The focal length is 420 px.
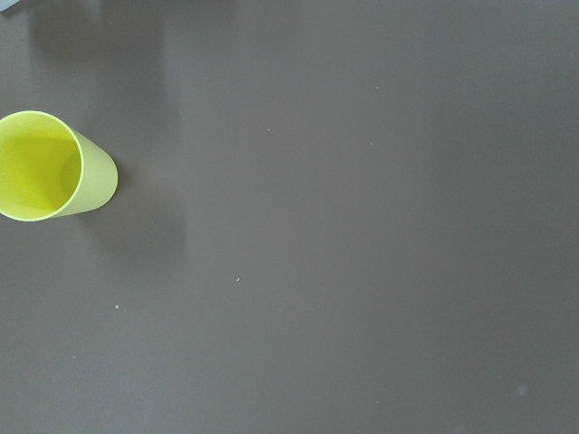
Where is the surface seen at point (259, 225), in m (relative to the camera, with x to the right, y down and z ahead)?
(-0.027, 0.005, 0.365)

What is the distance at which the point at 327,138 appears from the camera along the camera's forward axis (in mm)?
365

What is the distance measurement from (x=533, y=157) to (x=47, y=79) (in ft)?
1.406

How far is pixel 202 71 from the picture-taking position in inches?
14.40

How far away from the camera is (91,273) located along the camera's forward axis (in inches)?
14.35

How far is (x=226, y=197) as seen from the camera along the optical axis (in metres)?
0.365

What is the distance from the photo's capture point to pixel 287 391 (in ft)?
1.192

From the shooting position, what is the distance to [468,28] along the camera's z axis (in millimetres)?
366

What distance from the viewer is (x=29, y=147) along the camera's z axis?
1.052ft

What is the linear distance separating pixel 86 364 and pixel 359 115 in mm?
321

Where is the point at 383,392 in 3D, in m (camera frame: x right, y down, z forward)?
(0.080, 0.150, 0.363)

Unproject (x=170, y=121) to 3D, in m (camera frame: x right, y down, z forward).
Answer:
(-0.104, -0.085, 0.365)

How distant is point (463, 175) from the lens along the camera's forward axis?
1.197 ft

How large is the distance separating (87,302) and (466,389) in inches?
13.25

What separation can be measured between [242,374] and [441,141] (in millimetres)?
265

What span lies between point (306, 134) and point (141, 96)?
14.7cm

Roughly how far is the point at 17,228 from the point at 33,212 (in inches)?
2.90

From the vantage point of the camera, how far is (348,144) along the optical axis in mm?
365
